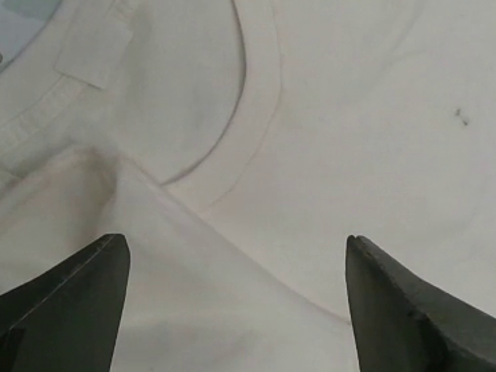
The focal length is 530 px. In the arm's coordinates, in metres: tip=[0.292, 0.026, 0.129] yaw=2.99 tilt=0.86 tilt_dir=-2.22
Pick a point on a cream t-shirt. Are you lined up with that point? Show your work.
Cream t-shirt: pixel (438, 105)
Where the gripper would land, going straight down: (121, 182)
Offset right in the picture ≈ 0.215 m
Offset up in the picture ≈ 0.037 m
Picture right, in the arm's axes = (cos(yaw), sin(yaw)) = (cos(2.99), sin(2.99)) = (-0.989, 0.151)
Picture up, in the arm's axes = (-sin(yaw), cos(yaw)) = (-0.151, -0.989)
Move = offset right × picture right + offset up × picture up = 0.215 × (-0.989, 0.151) + 0.037 × (-0.151, -0.989) = (-0.218, -0.004) m
New position = tip + move = (0.292, 0.026) + (-0.218, -0.004) = (0.074, 0.022) m
Distance to move = √((-0.218)² + (-0.004)²) = 0.218 m
Lined up (within 0.02 m)? 0.218 ≥ 0.02, so no
